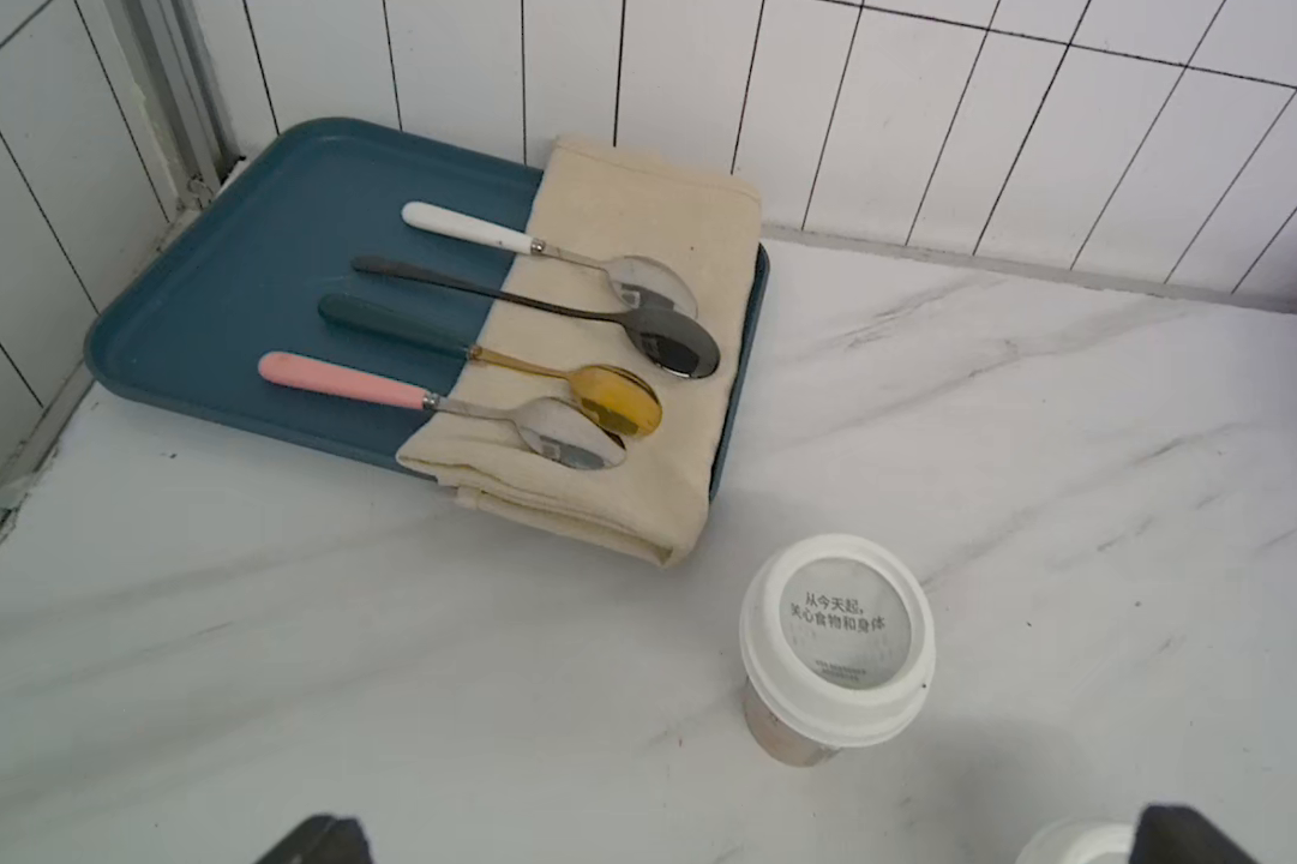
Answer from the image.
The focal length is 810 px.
(1) Set the gripper width for the yogurt cup at (834, 607): how wide is it? A rough figure will do. Reply in plain English.
Solution: Edge to edge, the yogurt cup at (834, 607) spans 66 millimetres.
(2) the depth at the dark blue tray? A rough figure will do. Reply in plain English.
Solution: The image puts the dark blue tray at a depth of 419 millimetres.
